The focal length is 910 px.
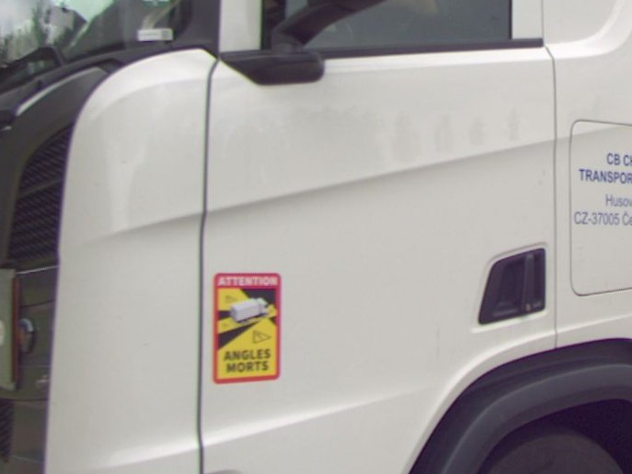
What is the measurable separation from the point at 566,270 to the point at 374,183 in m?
0.71

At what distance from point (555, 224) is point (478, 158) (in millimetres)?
358

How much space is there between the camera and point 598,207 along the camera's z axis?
9.26 ft

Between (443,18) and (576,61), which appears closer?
(443,18)

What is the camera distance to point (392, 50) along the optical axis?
8.56 feet

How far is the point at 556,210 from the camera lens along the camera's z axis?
274cm

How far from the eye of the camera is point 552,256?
8.85ft

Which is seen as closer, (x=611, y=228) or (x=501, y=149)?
(x=501, y=149)

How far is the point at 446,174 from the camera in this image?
2540 mm

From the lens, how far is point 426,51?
99.5 inches

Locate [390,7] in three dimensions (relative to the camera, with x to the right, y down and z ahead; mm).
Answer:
(217, -622, 2570)

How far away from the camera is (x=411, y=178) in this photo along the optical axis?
8.23 feet

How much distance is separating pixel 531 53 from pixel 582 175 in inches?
17.2

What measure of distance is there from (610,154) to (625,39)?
1.24 feet

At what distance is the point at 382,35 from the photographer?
2.58 meters

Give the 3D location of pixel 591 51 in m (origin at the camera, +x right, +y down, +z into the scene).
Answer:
(0.93, -0.60, 2.97)

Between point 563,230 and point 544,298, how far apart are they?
215mm

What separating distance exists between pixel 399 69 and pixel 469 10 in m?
0.29

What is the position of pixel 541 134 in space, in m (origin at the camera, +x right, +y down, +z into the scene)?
(0.69, -0.30, 2.72)

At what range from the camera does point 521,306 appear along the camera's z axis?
264 centimetres

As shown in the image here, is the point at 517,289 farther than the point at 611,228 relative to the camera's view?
No
